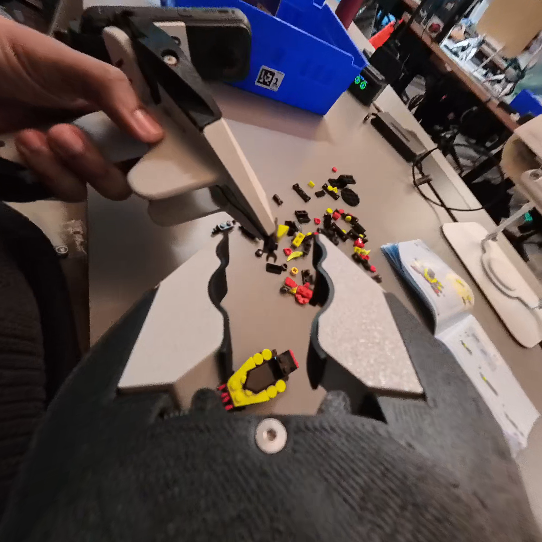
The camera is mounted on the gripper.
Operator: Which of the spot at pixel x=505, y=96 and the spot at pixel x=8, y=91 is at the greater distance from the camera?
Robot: The spot at pixel x=505, y=96 is further away.
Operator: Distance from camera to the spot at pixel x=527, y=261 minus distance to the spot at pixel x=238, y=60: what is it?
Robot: About 195.8 cm further away.
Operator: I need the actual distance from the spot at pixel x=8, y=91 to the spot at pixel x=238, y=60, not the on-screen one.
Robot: It's about 15.0 cm.
